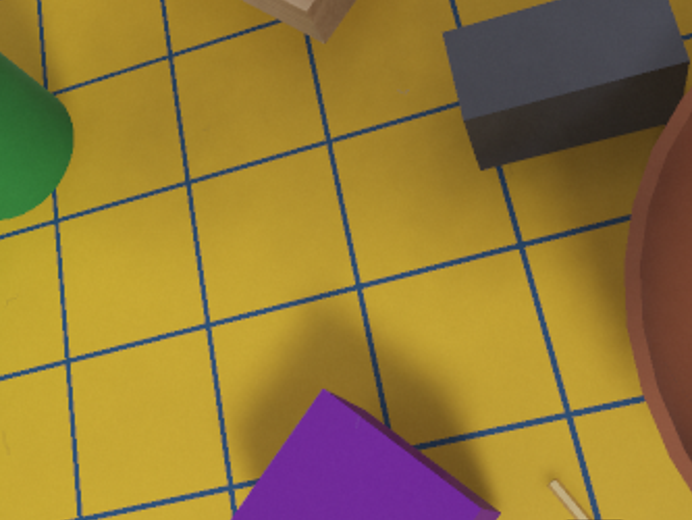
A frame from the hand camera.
Depth reading at pixel column 5, row 98? Use centimeters. 26.4
Of pixel column 458, row 46 and pixel column 287, row 117, which lies nearer to the camera? pixel column 458, row 46
Quick one: pixel column 611, row 462 or pixel column 42, row 439, which is farther out from the camera? pixel column 42, row 439
Pixel column 302, row 392 from pixel column 611, row 462, distance? Use centimeters. 8.1
please estimate depth for pixel column 154, row 358
Use centimeters. 27.5
Does the gap between the lens and pixel column 302, row 392 exceed 60 centimeters? Return a boolean. false
Between pixel column 42, row 439 and pixel column 287, row 117, how far is it? Use centimeters. 12.0
What is the Euclidean distance between pixel column 154, row 358 and pixel column 5, row 98? Use centimeters. 8.6
